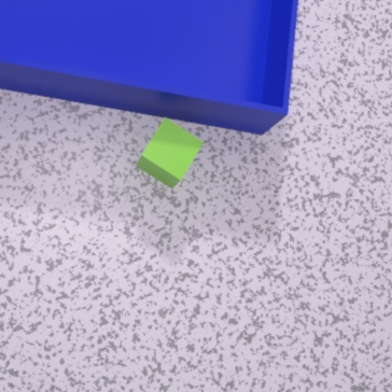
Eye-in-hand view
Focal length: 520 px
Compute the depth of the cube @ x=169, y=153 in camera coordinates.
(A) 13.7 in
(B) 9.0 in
(A)
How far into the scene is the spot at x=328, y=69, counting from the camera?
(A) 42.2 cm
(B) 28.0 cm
(A)
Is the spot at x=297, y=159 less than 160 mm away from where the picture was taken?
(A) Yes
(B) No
(B)
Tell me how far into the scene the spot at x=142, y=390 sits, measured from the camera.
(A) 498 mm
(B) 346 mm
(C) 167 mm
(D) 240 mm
(B)
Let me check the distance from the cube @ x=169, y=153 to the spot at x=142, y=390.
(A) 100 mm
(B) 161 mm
(B)
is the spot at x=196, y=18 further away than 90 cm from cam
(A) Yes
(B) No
(B)
